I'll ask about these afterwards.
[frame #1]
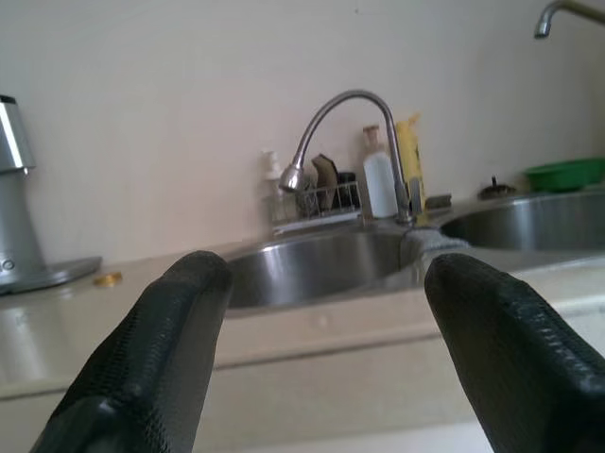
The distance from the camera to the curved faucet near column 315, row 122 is 62.1 cm.
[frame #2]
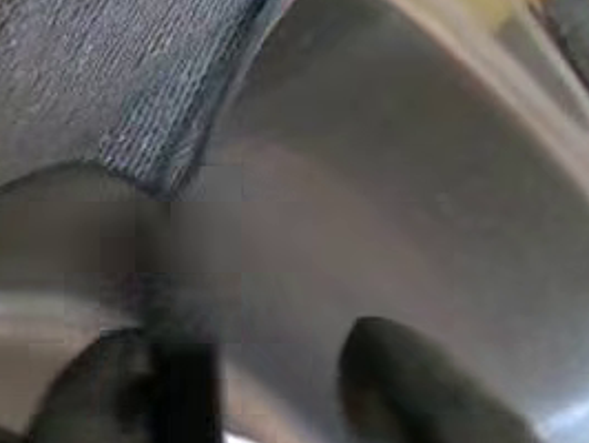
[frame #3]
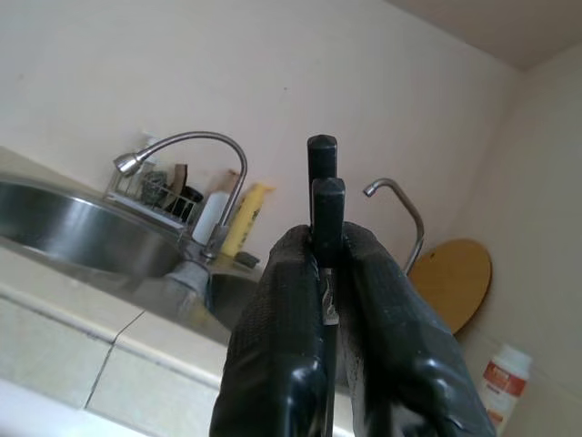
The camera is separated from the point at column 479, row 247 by 77.7 cm.
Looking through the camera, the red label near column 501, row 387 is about 48.7 cm away.
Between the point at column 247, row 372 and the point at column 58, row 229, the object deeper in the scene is the point at column 58, row 229.
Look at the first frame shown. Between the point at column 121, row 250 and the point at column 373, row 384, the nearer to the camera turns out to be the point at column 373, row 384.
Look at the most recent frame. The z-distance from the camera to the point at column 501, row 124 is 93.3 cm.
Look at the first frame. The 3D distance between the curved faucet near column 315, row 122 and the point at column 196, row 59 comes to 37.6 cm.
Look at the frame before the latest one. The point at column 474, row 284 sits 32.1 cm from the camera.
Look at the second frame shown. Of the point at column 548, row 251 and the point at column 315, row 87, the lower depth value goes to the point at column 315, row 87.
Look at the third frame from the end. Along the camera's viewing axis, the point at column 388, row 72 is 80.2 cm out.
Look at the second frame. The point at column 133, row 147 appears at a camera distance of 21.1 cm.
